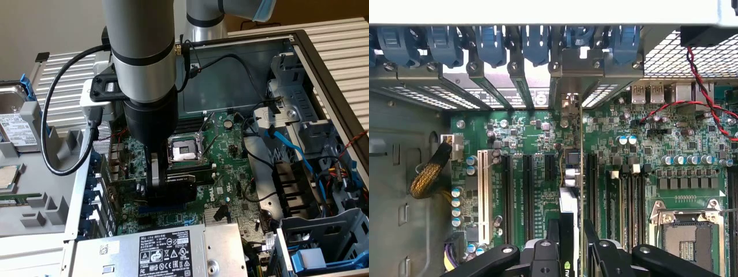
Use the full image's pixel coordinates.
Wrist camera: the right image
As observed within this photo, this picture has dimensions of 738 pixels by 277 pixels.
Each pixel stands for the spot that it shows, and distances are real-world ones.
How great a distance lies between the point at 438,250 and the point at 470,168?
79 mm

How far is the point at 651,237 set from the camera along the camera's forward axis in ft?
0.730

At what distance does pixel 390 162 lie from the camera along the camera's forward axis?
14.7 centimetres

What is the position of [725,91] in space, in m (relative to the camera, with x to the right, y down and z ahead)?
(0.170, -0.049, 0.221)

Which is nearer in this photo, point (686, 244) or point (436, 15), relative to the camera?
point (436, 15)

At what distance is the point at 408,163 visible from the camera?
166 mm

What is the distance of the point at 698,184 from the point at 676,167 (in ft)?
0.087

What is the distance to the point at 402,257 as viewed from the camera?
157 mm

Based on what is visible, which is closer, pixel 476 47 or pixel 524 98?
pixel 476 47

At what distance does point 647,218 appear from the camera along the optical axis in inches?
8.78

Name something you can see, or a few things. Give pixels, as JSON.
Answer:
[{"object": "gpu", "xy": [571, 190]}]

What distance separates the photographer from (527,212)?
22.0 centimetres

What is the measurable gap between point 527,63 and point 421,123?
0.121m

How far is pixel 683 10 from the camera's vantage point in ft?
0.236

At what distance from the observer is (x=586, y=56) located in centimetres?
11.3

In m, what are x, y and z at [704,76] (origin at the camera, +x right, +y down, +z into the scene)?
(0.123, -0.053, 0.183)

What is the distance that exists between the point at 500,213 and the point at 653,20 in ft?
0.658

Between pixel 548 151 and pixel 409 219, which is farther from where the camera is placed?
pixel 548 151
